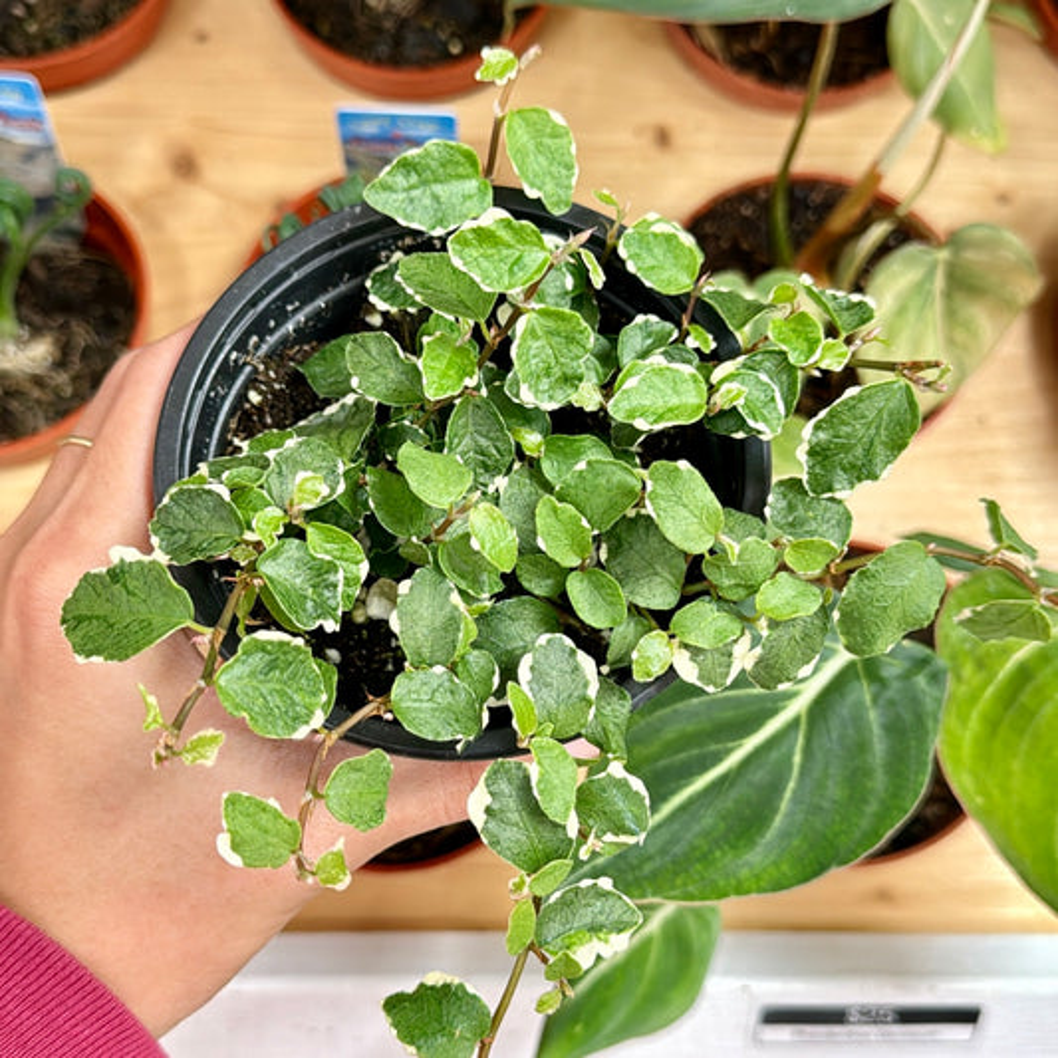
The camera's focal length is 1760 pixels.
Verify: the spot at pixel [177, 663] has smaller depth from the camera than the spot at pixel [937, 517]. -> yes
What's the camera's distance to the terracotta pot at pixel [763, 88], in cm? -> 70.5 centimetres
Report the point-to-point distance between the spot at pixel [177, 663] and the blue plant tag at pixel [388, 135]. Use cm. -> 22.7 centimetres
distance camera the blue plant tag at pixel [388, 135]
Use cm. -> 63.2 centimetres
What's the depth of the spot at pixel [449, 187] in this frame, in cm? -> 44.1 centimetres
